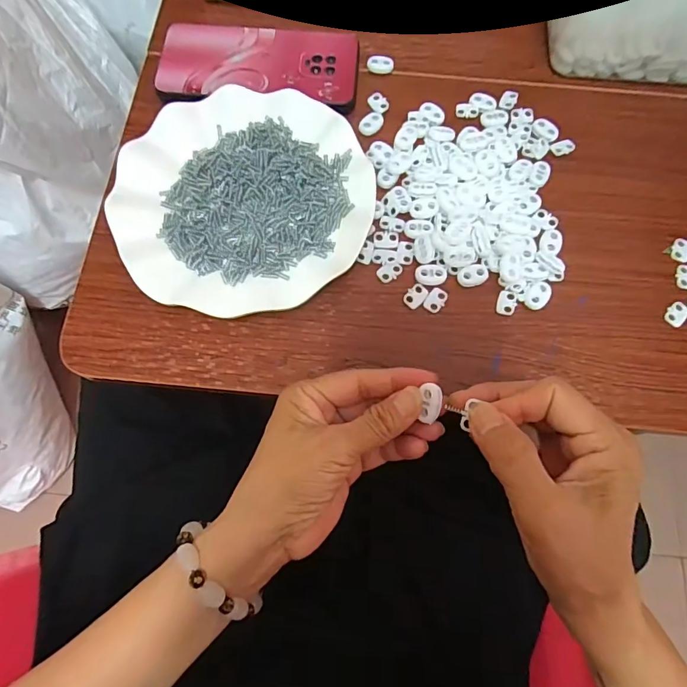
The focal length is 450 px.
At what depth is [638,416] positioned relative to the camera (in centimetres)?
30.4

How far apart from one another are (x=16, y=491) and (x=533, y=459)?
79.4 cm

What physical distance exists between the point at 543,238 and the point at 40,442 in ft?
2.485

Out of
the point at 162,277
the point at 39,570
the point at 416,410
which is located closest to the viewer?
the point at 416,410

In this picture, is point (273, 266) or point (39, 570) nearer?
point (273, 266)

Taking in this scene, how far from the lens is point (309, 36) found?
0.384 meters

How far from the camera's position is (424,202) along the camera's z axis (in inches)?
13.39

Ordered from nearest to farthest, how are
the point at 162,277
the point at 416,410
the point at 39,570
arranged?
the point at 416,410
the point at 162,277
the point at 39,570

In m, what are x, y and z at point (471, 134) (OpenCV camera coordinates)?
(0.102, -0.168, 0.361)

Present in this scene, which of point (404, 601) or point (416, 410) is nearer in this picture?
point (416, 410)

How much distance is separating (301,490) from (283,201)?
21.2 cm

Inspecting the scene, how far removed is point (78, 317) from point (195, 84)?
21.1cm

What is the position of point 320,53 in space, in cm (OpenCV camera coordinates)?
(-1.9, -24.4, 37.8)

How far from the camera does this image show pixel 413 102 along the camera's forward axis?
0.378 meters

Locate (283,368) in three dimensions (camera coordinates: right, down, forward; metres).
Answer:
(-0.042, 0.017, 0.311)

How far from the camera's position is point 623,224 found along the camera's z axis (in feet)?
1.144

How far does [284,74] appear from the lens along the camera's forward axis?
37.3 cm

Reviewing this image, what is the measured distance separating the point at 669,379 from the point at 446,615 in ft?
0.821

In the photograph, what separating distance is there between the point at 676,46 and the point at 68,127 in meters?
0.641

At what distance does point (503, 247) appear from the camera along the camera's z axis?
1.065 ft

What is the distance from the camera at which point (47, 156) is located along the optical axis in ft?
1.824

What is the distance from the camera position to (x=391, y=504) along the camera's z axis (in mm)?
411

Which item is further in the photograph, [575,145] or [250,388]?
[575,145]
